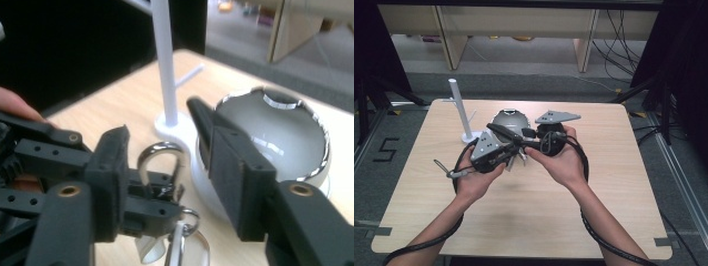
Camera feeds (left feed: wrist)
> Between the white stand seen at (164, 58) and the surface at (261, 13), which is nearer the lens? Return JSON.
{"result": "white stand seen at (164, 58)"}
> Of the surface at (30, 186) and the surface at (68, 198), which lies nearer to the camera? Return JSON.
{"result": "surface at (68, 198)"}
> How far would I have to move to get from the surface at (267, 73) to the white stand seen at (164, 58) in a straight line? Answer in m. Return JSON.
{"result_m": 1.517}
